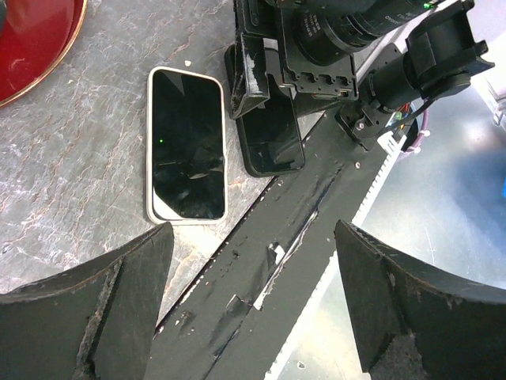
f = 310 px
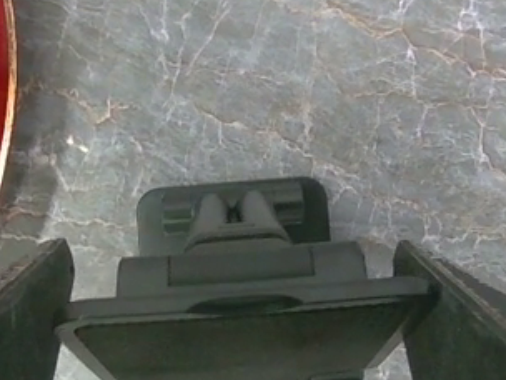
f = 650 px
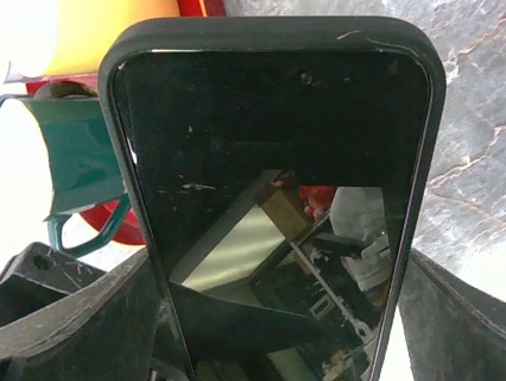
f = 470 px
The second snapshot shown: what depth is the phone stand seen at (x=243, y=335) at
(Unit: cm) Around 12.5 cm
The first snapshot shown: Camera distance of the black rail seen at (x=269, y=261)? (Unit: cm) Around 32.5 cm
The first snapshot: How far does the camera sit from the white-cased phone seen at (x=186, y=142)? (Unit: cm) Around 29.4 cm
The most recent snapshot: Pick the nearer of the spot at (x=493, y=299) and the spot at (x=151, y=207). The spot at (x=493, y=299)
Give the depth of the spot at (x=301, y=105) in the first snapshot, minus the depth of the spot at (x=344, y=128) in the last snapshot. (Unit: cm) 25.2 cm
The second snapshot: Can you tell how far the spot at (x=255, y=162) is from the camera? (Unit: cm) Around 24.8 cm
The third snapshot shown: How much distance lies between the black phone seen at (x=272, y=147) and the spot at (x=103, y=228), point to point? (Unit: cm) Around 29.9 cm
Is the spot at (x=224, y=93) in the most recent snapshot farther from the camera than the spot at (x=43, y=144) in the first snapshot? Nope
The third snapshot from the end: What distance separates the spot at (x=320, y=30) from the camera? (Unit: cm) Around 23.0 cm
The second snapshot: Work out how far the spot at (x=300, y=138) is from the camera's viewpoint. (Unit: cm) Around 24.9 cm
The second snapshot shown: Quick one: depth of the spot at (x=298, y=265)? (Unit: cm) Around 12.7 cm
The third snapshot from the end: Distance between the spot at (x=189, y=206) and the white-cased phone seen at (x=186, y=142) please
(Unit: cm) Around 6.0 cm
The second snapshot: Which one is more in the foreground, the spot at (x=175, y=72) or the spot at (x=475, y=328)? The spot at (x=475, y=328)
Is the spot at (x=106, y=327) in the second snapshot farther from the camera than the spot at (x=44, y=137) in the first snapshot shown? Nope
